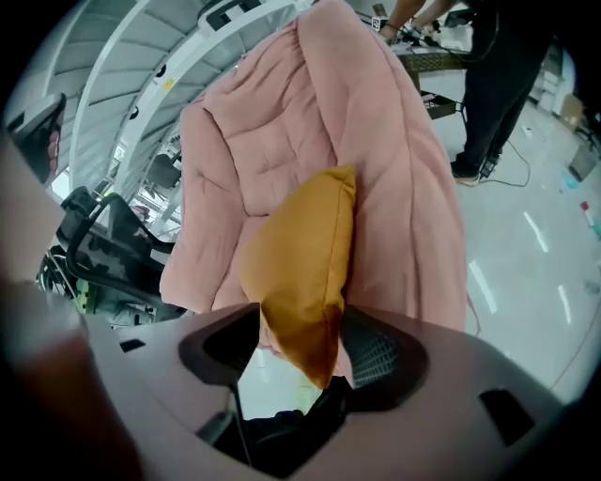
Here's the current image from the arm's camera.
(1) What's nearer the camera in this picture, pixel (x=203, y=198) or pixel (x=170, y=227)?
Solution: pixel (x=203, y=198)
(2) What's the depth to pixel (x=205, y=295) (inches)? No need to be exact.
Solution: 14
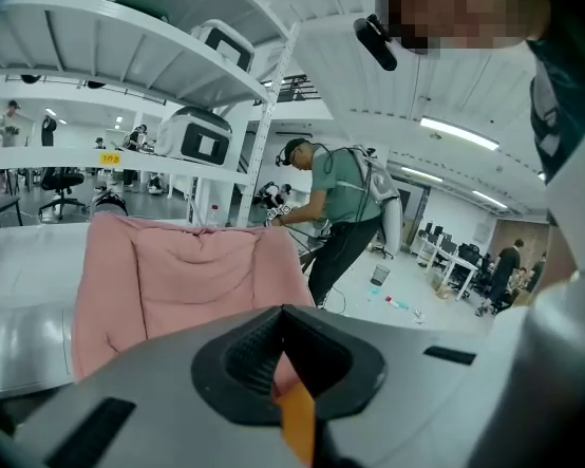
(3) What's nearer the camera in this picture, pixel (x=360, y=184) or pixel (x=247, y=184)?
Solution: pixel (x=247, y=184)
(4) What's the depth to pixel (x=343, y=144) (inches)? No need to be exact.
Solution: 147
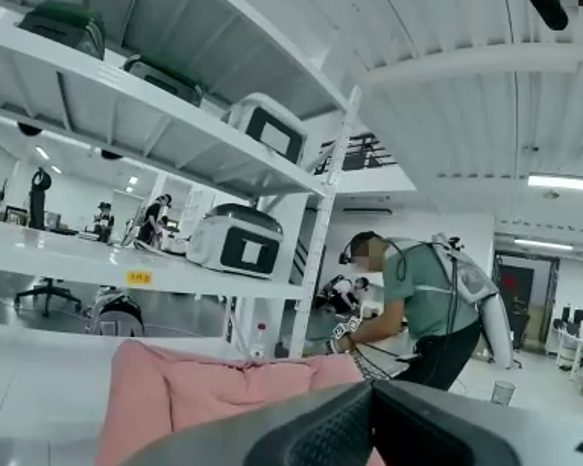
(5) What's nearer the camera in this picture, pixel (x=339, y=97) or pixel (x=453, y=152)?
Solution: pixel (x=339, y=97)
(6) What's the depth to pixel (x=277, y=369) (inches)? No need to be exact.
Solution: 22
